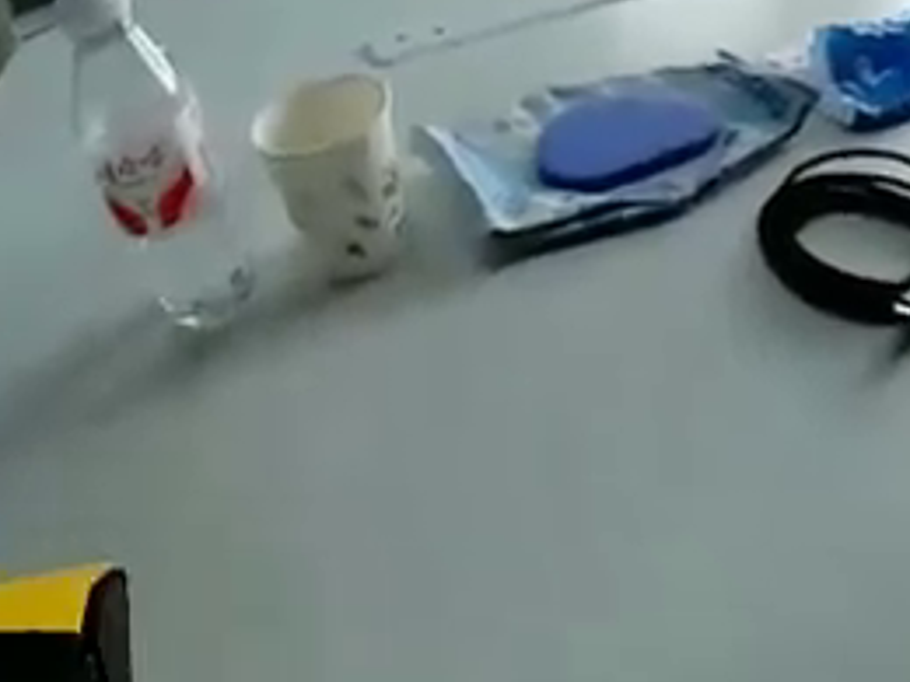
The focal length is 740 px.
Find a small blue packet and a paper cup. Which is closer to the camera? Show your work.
Small blue packet: at (880, 64), depth ≈ 44.7 cm
Paper cup: at (341, 173), depth ≈ 31.4 cm
Comparison: 31.4 < 44.7
Answer: paper cup
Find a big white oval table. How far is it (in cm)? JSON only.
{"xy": [491, 522], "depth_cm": 24.9}
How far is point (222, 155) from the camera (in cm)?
48.5
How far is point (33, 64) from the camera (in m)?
0.779
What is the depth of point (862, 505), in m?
0.232
